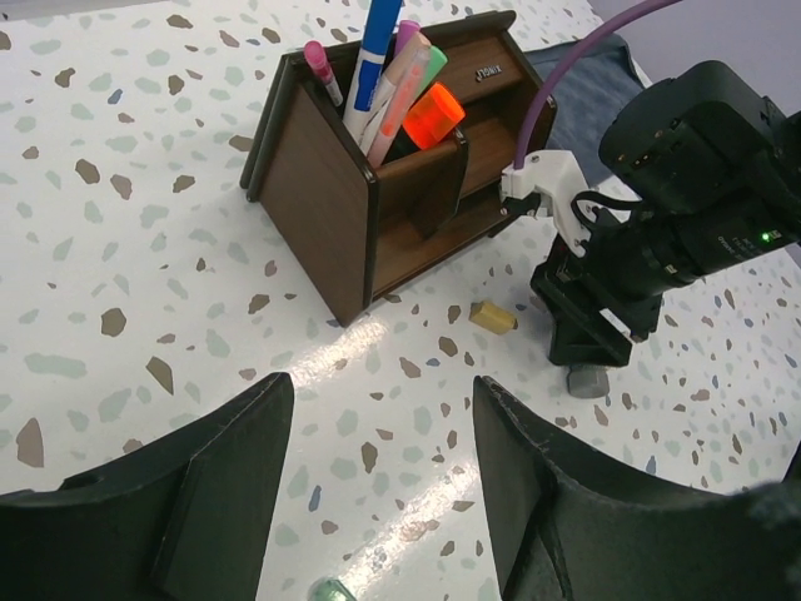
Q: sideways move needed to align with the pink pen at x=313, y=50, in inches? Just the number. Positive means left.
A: 1.4
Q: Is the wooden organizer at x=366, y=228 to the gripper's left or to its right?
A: left
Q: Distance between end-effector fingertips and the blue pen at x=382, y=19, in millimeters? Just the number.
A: 205
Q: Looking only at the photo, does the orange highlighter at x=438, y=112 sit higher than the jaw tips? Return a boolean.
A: true
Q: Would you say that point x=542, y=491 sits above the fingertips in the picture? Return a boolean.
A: false
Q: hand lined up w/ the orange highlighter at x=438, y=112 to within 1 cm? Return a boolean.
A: false
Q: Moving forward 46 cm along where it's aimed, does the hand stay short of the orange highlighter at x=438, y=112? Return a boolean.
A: false
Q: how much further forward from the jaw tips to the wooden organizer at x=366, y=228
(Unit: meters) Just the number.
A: 0.141
